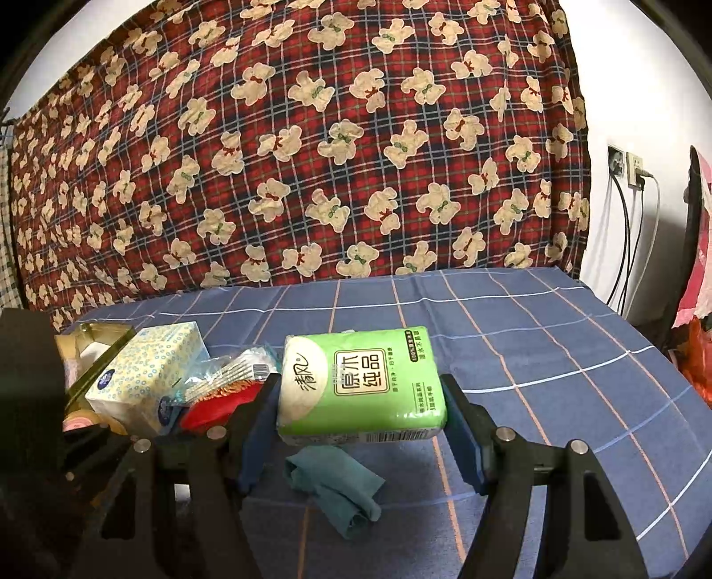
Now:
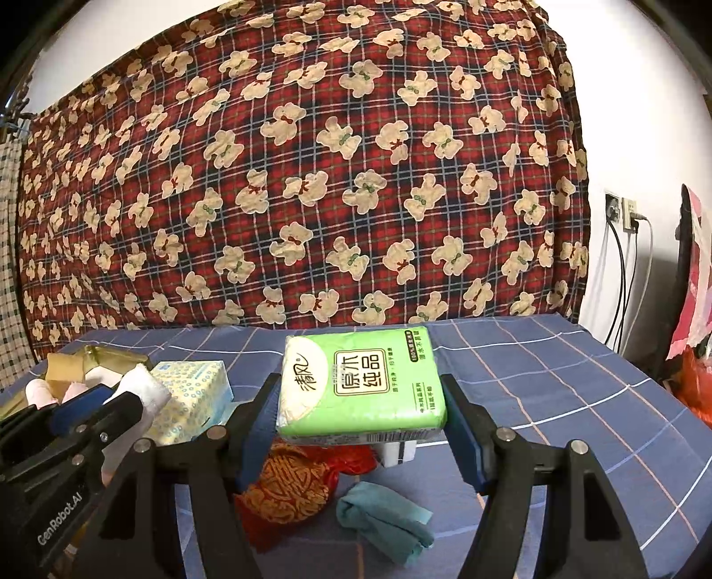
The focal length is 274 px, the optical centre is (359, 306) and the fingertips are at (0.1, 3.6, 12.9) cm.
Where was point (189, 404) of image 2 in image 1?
[158, 365]
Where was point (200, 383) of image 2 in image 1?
[170, 344]
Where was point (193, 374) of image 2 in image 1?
[166, 337]
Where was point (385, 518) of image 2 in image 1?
[331, 483]
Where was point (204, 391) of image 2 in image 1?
[174, 352]
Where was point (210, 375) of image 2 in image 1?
[181, 336]
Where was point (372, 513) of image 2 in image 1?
[318, 477]
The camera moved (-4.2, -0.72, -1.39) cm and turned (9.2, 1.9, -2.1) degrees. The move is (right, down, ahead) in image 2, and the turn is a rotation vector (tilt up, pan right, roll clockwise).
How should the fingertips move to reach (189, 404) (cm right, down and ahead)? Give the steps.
Match in image 1: (158, 365)
Lens distortion: too large to triangulate
Depth ≈ 18.8 cm
Right of the camera ≈ -14.3 cm
Down from the camera ≈ 8.3 cm
Offset = (right, down, depth) − fingertips = (-14.3, 8.3, 18.8) − (0.1, 3.6, 12.9) = (-14.4, 4.7, 5.9) cm
Would closing now pinch that exact spot? no
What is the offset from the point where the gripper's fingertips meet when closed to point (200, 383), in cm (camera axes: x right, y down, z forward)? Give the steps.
Match in image 1: (170, 344)
Lens distortion: too large to triangulate
Depth ≈ 21.8 cm
Right of the camera ≈ -14.9 cm
Down from the camera ≈ 7.2 cm
Offset = (right, down, depth) − fingertips = (-14.9, 7.2, 21.8) − (0.1, 3.6, 12.9) = (-15.0, 3.6, 8.9) cm
Would closing now pinch that exact spot? no
